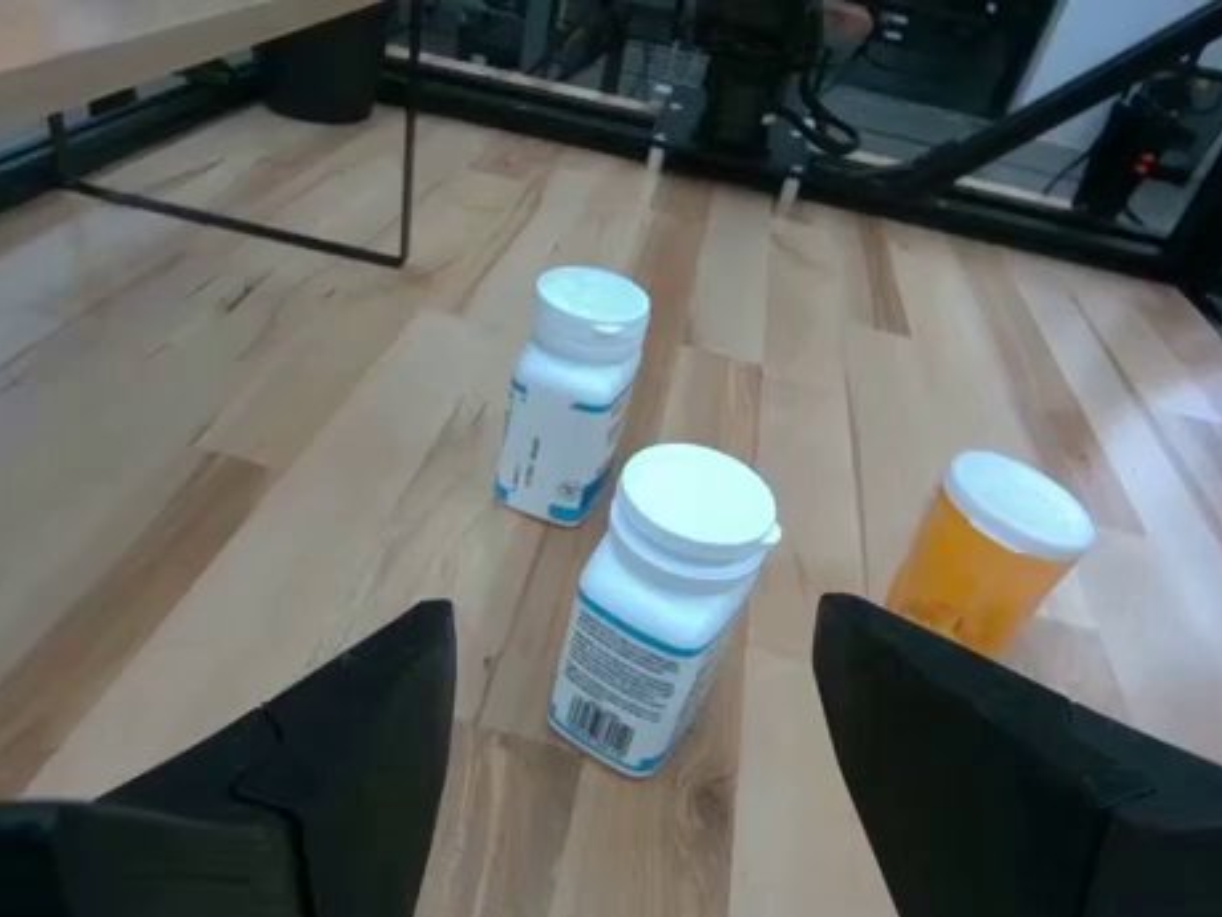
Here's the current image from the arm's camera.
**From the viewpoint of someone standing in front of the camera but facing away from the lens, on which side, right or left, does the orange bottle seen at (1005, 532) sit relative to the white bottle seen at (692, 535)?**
Right.

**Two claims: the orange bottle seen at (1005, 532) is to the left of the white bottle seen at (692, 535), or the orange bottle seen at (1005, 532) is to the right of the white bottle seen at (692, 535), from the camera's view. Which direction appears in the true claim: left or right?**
Right.

